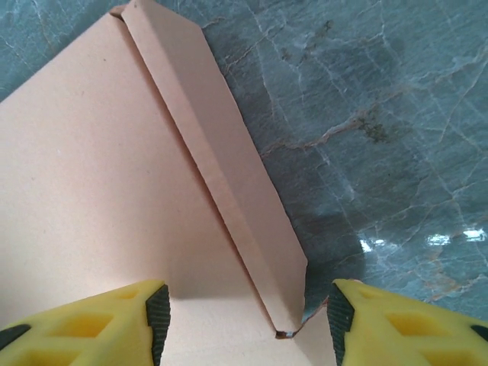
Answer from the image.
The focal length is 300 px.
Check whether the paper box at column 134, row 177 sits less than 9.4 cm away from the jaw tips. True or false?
true
